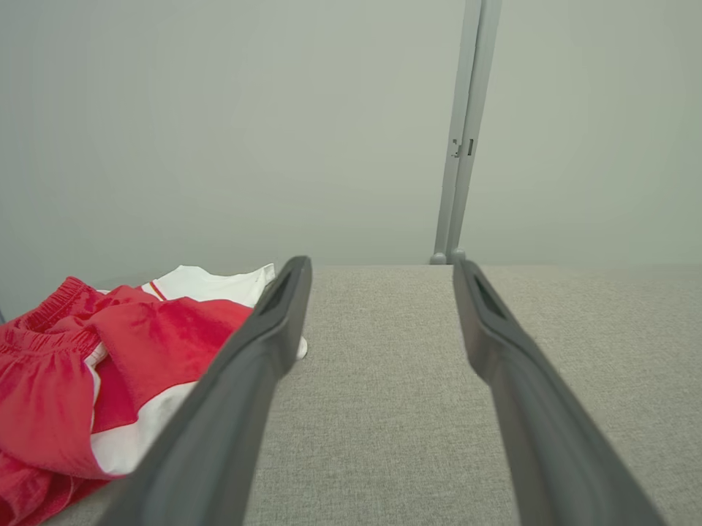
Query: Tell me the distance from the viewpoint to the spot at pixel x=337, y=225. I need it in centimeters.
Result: 73.8 cm
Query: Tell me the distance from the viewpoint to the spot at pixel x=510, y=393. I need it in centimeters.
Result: 6.8 cm
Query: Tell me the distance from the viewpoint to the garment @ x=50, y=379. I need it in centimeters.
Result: 22.3 cm
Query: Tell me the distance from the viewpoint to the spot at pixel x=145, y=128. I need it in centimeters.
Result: 61.3 cm
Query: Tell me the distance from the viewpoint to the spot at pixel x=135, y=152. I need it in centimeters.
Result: 62.9 cm
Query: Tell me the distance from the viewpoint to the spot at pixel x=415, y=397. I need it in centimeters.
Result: 27.8 cm
